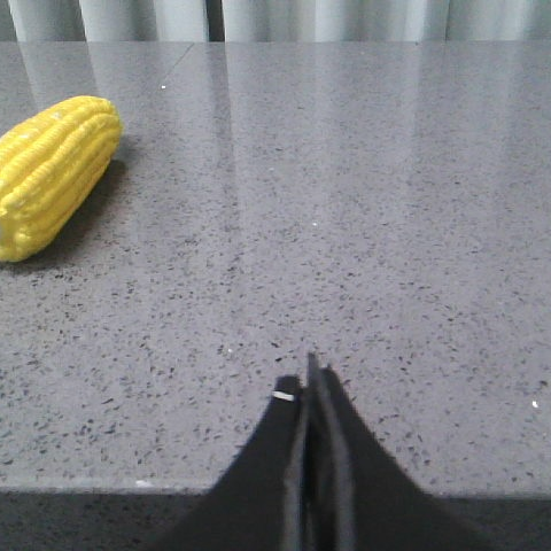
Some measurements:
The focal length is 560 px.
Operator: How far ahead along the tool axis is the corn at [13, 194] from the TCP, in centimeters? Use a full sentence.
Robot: The forward offset of the corn at [13, 194] from the gripper's fingertips along the gripper's axis is 14.5 centimeters.
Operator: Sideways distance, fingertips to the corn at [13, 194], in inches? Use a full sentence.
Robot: Seen from the wrist camera, the corn at [13, 194] is offset from the fingertips by 5.1 inches left.
